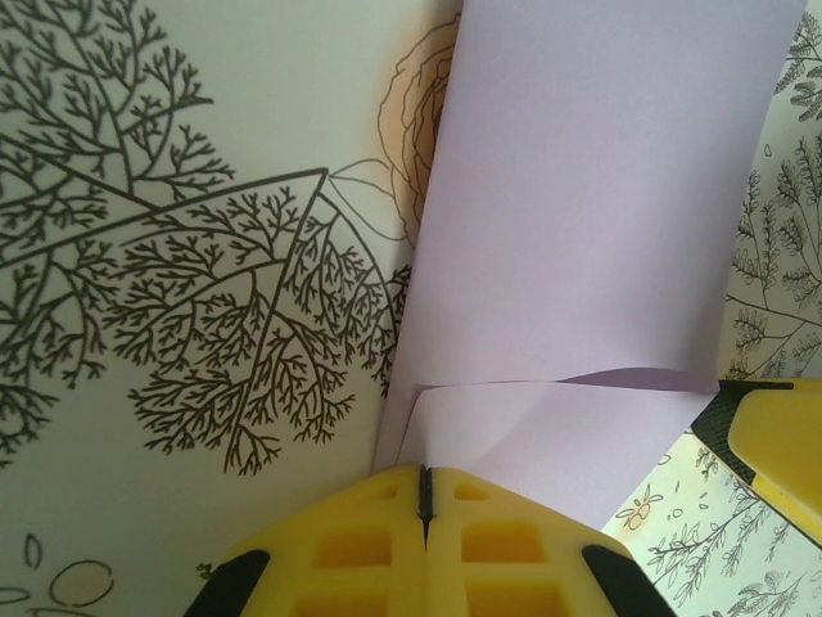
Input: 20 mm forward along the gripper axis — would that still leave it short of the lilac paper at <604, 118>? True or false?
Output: True.
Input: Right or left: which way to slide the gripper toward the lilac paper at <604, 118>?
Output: right
